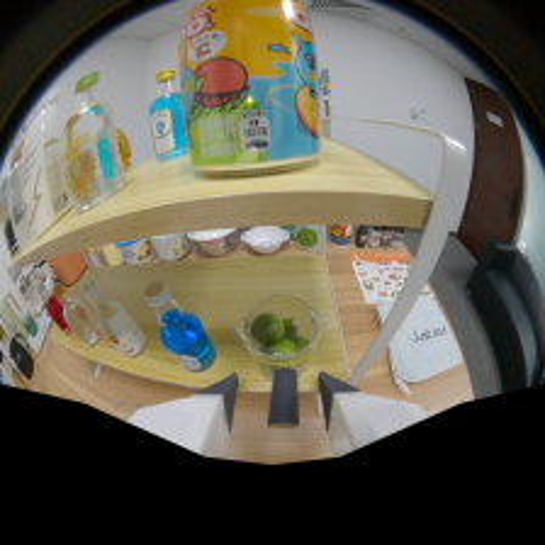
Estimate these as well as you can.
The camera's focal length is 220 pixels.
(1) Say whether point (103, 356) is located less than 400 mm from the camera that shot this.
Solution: yes
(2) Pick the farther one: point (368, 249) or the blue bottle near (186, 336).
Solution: point (368, 249)
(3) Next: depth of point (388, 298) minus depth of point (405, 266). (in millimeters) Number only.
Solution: -76
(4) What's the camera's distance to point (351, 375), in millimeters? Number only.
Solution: 137
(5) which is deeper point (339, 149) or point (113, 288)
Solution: point (113, 288)
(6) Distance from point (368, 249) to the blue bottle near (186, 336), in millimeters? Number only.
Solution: 564
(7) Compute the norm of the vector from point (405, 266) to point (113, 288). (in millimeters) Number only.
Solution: 683
